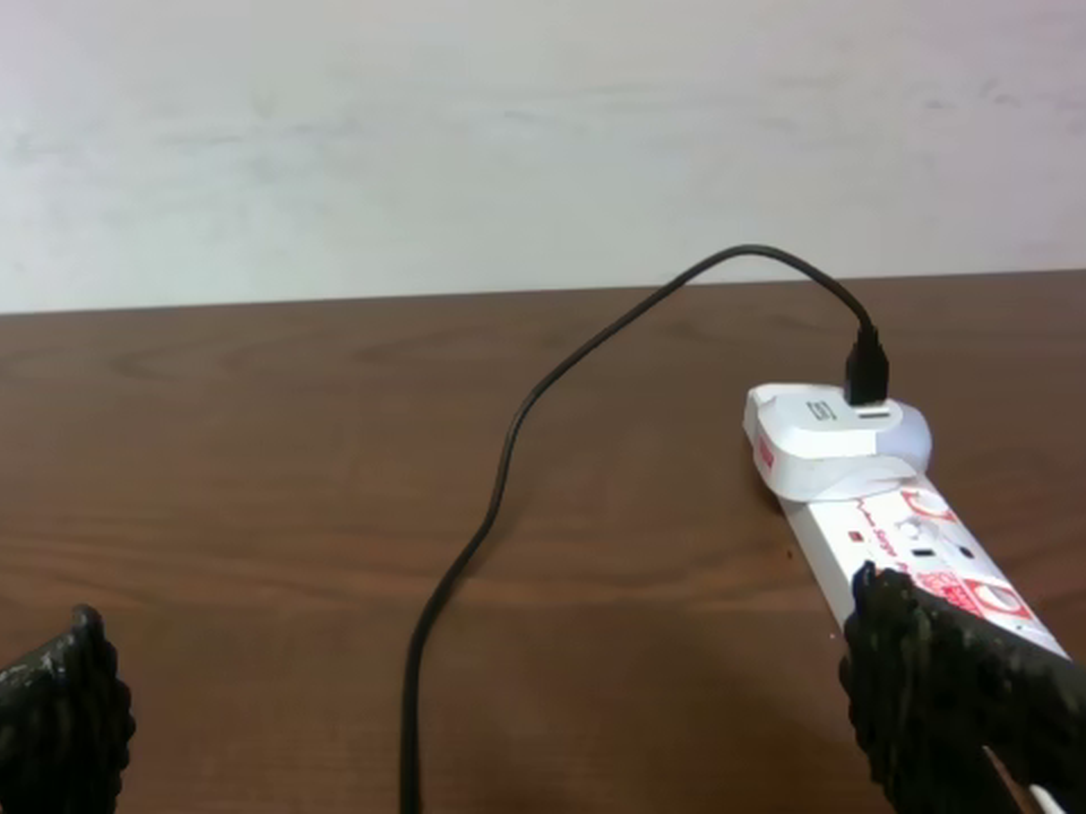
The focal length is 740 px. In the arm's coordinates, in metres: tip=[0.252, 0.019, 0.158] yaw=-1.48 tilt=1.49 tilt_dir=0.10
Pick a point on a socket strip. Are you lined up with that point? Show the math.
Socket strip: at (921, 543)
Spot straight below the gripper: below the picture
Gap right in the picture ≈ 0.179 m
Gap up in the picture ≈ 0.168 m
Picture right, in the arm's axes = (cos(yaw), sin(yaw)) = (cos(-1.48), sin(-1.48)) = (0.091, -0.996)
Picture up, in the arm's axes = (-sin(yaw), cos(yaw)) = (0.996, 0.091)
Move = gap right * picture right + gap up * picture up = 0.179 * (0.091, -0.996) + 0.168 * (0.996, 0.091) = (0.184, -0.163) m
Goal = tip + move = (0.252, 0.019) + (0.184, -0.163) = (0.436, -0.144) m
Length of the move = sqrt(0.184^2 + (-0.163)^2) = 0.246 m
Lined up (within 0.02 m)? 0.246 >= 0.02, so no
